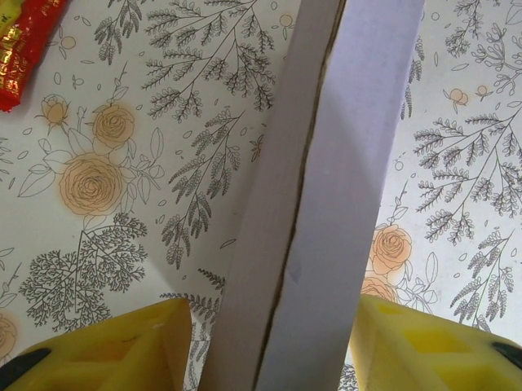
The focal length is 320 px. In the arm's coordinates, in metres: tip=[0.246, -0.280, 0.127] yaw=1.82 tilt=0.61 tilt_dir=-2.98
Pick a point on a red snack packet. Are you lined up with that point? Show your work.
Red snack packet: at (22, 45)
Going straight down, the gripper lands at: (269, 312)
Gap right in the picture ≈ -0.145 m
Gap up in the picture ≈ 0.144 m
Picture right, in the arm's axes = (cos(yaw), sin(yaw)) = (cos(1.82), sin(1.82)) = (-0.247, 0.969)
Picture up, in the arm's axes = (-sin(yaw), cos(yaw)) = (-0.969, -0.247)
Move = gap right * picture right + gap up * picture up = -0.145 * (-0.247, 0.969) + 0.144 * (-0.969, -0.247) = (-0.104, -0.176) m
Goal = tip + move = (0.246, -0.280) + (-0.104, -0.176) = (0.142, -0.456) m
Length of the move = sqrt((-0.104)^2 + (-0.176)^2) = 0.204 m
Lined up (within 0.02 m)? 0.204 >= 0.02, so no
